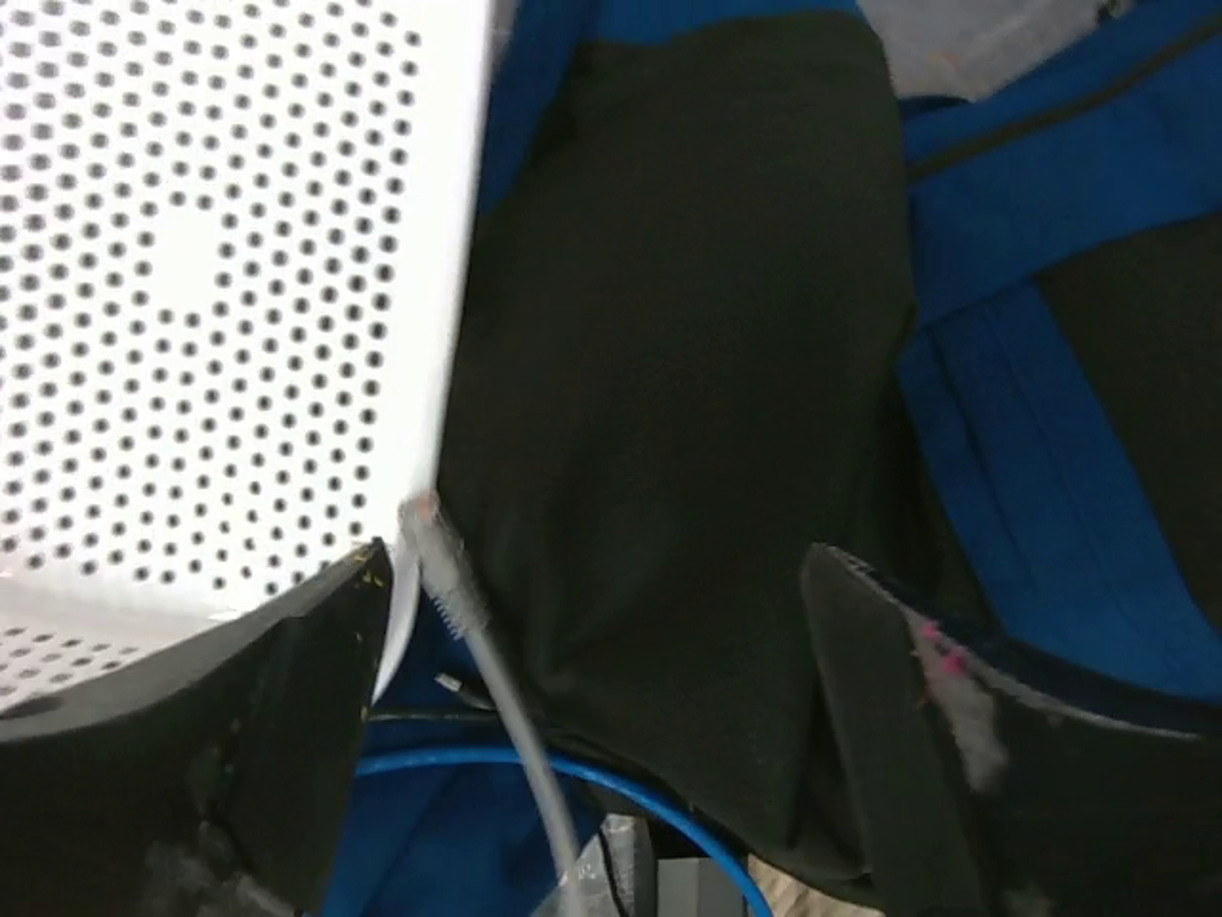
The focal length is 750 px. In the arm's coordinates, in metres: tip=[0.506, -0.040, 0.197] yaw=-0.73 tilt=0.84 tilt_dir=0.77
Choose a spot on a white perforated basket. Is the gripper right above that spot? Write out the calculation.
White perforated basket: pixel (239, 180)
Where the gripper would land: (582, 530)
Gap right in the picture ≈ -0.133 m
Gap up in the picture ≈ 0.132 m
Picture right, in the arm's axes = (cos(yaw), sin(yaw)) = (cos(-0.73), sin(-0.73)) = (0.745, -0.667)
Picture up, in the arm's axes = (-sin(yaw), cos(yaw)) = (0.667, 0.745)
Move = gap right × picture right + gap up × picture up = -0.133 × (0.745, -0.667) + 0.132 × (0.667, 0.745) = (-0.011, 0.187) m
Goal = tip + move = (0.506, -0.040) + (-0.011, 0.187) = (0.495, 0.147) m
Length of the move = √((-0.011)² + 0.187²) = 0.187 m
Lined up (within 0.02 m)? 0.187 ≥ 0.02, so no
